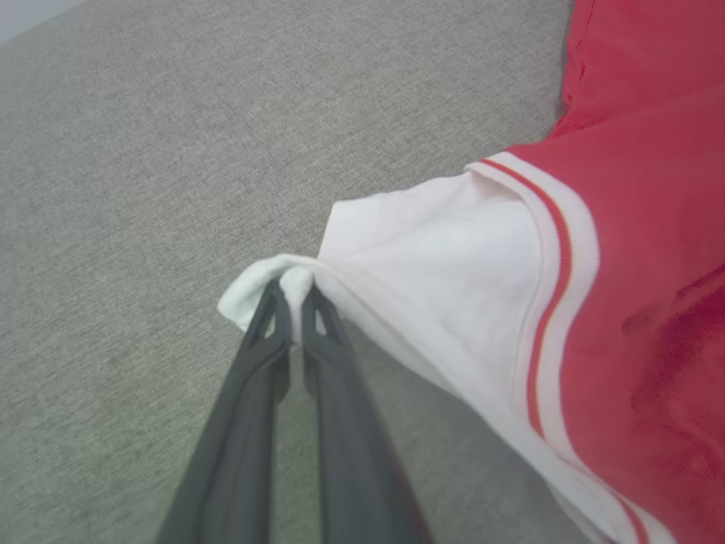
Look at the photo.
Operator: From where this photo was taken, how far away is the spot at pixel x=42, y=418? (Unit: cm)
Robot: 12.1cm.
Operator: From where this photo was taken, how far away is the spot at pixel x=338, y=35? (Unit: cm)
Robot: 19.8cm.
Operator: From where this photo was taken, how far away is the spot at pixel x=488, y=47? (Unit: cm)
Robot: 19.0cm.
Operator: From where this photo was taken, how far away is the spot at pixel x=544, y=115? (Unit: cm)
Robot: 17.3cm.
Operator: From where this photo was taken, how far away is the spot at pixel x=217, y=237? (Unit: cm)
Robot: 14.9cm.
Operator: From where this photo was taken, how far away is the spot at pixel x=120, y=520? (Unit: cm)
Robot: 11.3cm.
